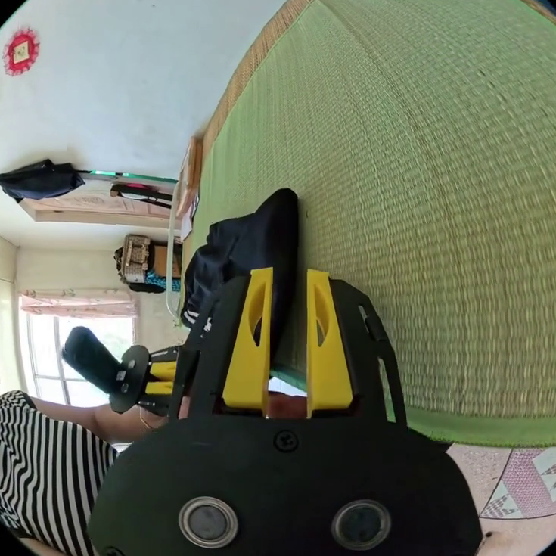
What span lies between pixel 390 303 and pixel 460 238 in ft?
0.297

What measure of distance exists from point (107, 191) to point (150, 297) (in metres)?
2.393

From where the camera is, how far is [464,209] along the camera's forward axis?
0.425ft

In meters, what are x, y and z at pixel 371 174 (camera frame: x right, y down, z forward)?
(0.108, -0.120, 0.214)

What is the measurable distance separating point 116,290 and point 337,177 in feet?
14.254

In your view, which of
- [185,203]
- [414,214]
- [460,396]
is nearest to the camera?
[460,396]

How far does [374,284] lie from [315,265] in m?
0.102

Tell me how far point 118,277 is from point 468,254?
4.475 metres

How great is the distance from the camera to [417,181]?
16.6cm

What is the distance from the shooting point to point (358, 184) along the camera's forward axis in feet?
0.760

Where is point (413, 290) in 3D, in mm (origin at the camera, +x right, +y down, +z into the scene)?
(125, 11, 171)

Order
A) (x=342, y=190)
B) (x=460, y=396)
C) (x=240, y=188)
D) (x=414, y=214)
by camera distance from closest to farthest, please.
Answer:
(x=460, y=396) < (x=414, y=214) < (x=342, y=190) < (x=240, y=188)

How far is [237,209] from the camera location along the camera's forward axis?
593mm

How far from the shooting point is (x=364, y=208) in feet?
0.738

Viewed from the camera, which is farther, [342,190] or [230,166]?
[230,166]

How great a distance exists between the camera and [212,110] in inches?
41.27

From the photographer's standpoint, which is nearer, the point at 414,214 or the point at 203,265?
the point at 414,214

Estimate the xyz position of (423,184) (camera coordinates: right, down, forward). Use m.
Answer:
(0.137, -0.089, 0.161)

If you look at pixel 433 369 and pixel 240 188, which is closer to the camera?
pixel 433 369

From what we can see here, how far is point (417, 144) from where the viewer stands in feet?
0.524

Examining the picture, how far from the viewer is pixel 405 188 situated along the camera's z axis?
7.01 inches

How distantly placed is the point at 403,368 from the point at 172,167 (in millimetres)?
2013

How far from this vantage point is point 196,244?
1.111 m
